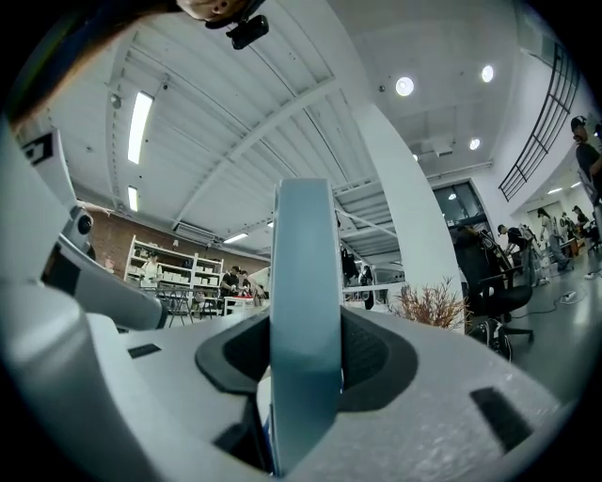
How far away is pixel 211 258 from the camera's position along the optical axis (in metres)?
4.812

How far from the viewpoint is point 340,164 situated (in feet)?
7.240

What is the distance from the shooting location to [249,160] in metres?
2.093

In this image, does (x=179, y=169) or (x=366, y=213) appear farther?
(x=179, y=169)

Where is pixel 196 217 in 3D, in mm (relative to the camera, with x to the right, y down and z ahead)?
(-3290, -591, 3761)

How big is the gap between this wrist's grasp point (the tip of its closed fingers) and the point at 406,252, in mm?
765

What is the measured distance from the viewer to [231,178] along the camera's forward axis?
2439 millimetres

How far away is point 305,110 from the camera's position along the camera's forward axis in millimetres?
1393

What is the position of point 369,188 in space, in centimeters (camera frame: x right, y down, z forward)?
(62.6, -45.7, 123.4)

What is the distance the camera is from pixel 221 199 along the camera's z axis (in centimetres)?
302.7

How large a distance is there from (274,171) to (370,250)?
2.016 m

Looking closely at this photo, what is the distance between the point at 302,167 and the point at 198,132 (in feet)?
5.578

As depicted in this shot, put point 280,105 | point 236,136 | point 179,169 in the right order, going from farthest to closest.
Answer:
point 179,169, point 236,136, point 280,105

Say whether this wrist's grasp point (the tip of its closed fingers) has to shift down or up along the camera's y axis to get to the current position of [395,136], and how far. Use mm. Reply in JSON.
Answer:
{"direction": "up", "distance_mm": 817}

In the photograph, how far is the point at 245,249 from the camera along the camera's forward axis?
5720 mm

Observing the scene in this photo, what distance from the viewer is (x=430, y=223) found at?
1.950 feet

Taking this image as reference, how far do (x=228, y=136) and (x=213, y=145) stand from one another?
322mm

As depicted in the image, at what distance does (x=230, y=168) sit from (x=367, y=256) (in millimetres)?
2664

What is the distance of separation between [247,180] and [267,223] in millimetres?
1209

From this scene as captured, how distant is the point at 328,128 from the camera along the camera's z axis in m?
1.620

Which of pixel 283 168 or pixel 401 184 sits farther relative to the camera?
pixel 283 168

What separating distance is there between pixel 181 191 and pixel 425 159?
324.95 inches

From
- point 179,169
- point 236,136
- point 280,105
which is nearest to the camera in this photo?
point 280,105

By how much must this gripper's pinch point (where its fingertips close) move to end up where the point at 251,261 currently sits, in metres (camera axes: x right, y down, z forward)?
(-2.233, 1.002, 5.849)

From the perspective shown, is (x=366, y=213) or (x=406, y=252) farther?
(x=366, y=213)

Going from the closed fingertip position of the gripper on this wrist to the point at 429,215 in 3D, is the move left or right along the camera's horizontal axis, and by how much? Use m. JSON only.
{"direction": "right", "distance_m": 0.682}

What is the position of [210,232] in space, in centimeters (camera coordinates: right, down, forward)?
(-333.2, -14.8, 458.3)
